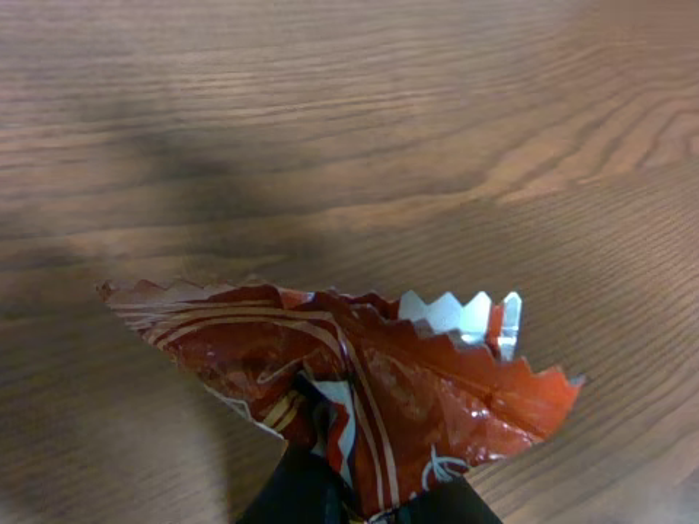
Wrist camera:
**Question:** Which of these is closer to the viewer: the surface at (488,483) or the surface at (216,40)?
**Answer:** the surface at (488,483)

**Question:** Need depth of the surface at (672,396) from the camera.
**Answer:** 27.1 cm

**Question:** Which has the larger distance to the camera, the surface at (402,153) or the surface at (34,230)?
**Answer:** the surface at (402,153)

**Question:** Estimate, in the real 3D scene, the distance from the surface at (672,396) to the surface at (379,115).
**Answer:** 24.3 cm

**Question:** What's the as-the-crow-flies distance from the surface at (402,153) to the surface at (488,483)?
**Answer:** 18.5 cm

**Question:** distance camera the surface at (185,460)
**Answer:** 18.4 cm

